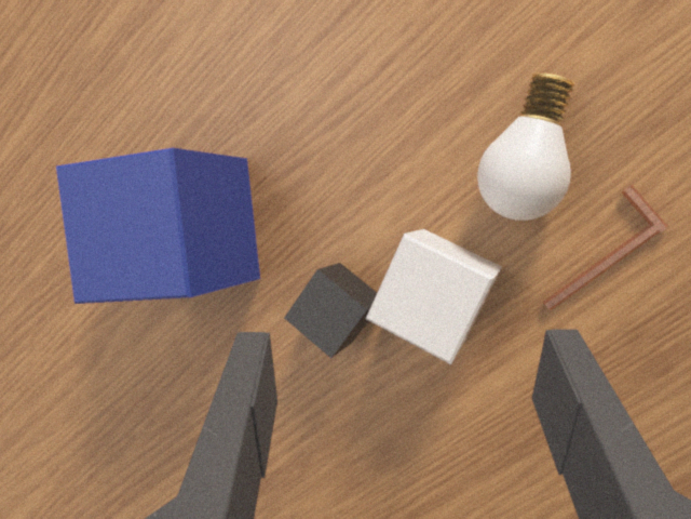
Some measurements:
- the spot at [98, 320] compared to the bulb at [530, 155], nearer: the bulb at [530, 155]
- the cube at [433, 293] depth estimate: 7 inches
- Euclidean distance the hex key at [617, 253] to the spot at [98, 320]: 9 inches
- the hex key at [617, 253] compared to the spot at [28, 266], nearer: the hex key at [617, 253]
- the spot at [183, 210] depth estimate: 7 inches
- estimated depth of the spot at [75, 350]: 11 inches
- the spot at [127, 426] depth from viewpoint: 11 inches
